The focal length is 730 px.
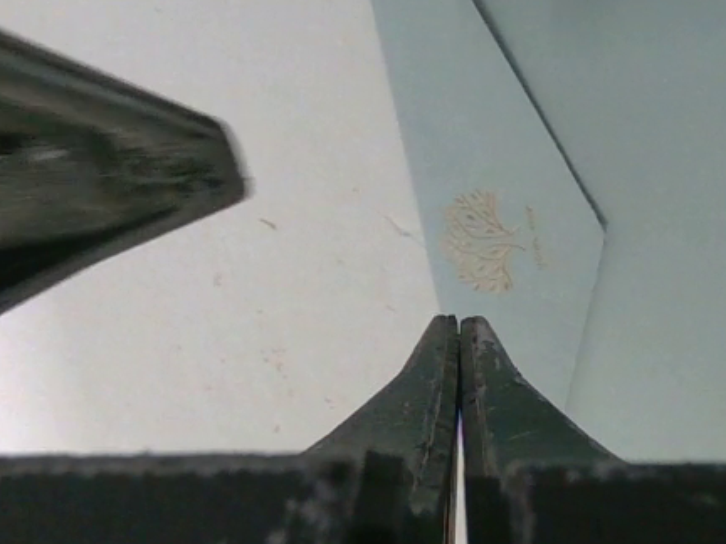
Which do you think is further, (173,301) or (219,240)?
(173,301)

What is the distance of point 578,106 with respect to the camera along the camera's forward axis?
18.0 centimetres

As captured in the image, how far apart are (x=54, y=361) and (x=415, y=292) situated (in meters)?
0.207

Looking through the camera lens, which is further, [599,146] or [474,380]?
[599,146]

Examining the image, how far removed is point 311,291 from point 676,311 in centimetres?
12.2

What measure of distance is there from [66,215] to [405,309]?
0.127 meters

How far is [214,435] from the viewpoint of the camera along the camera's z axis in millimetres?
309

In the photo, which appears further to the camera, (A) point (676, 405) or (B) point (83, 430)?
(B) point (83, 430)

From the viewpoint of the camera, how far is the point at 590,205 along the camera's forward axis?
0.187 meters

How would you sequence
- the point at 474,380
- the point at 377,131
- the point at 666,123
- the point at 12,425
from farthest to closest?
the point at 12,425, the point at 377,131, the point at 666,123, the point at 474,380

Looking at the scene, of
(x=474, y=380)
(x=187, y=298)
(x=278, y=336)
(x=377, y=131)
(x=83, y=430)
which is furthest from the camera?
(x=83, y=430)

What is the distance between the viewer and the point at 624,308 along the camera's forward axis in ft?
0.627

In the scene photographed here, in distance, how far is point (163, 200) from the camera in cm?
12.9

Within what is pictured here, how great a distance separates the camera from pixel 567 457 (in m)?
0.076

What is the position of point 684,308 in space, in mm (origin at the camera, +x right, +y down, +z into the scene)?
(85, 10, 182)

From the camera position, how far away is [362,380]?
25.4 cm

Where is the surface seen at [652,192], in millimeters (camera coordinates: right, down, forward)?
(74, -20, 177)

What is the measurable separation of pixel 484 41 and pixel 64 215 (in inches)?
4.56

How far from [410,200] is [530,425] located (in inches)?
5.40

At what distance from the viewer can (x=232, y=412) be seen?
0.978ft

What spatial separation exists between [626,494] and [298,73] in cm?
20.9

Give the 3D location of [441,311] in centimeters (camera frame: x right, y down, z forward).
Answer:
(2.5, 1.2, 22.6)

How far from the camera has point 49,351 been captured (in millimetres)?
357
